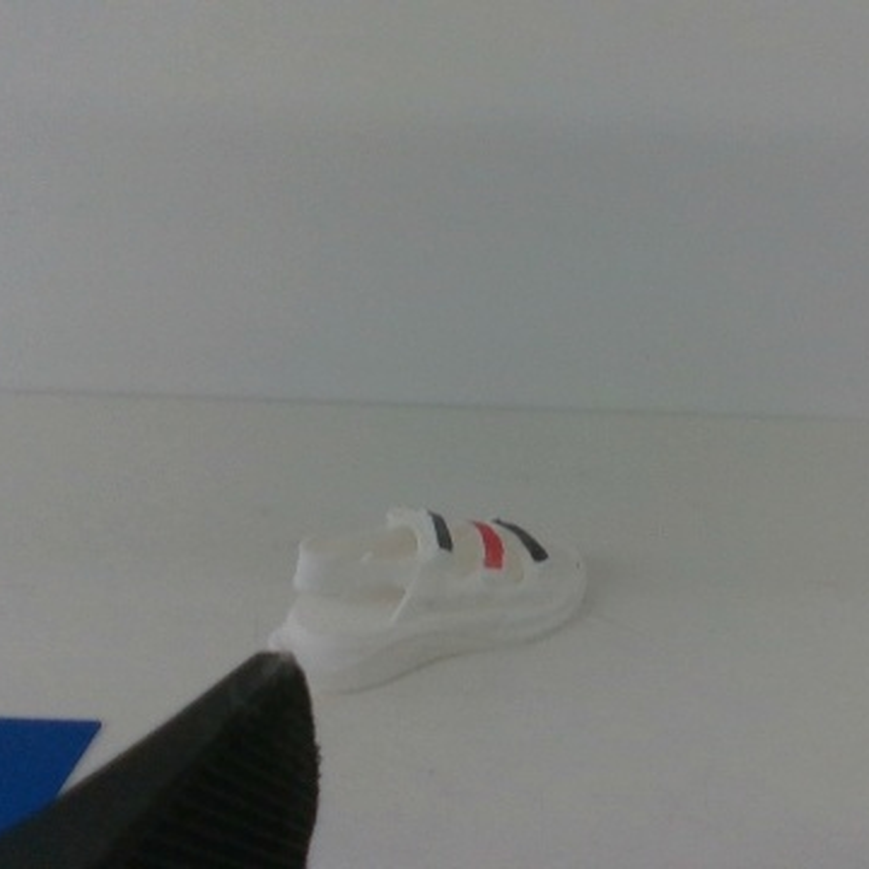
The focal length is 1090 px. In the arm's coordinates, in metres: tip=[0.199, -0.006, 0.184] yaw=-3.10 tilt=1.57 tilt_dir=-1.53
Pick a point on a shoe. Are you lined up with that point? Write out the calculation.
Shoe: at (440, 595)
Going straight down, the gripper lands: below the image
Offset right in the image ≈ -0.064 m
Offset up in the image ≈ 0.276 m
Image right, in the arm's axes = (cos(yaw), sin(yaw)) = (cos(-3.10), sin(-3.10)) = (-0.999, -0.042)
Image up, in the arm's axes = (-sin(yaw), cos(yaw)) = (0.042, -0.999)
Move = offset right × image right + offset up × image up = -0.064 × (-0.999, -0.042) + 0.276 × (0.042, -0.999) = (0.076, -0.273) m
New position = tip + move = (0.199, -0.006) + (0.076, -0.273) = (0.275, -0.279) m
Length of the move = √(0.076² + (-0.273)²) = 0.283 m
Lined up (within 0.02 m)? 0.283 ≥ 0.02, so no
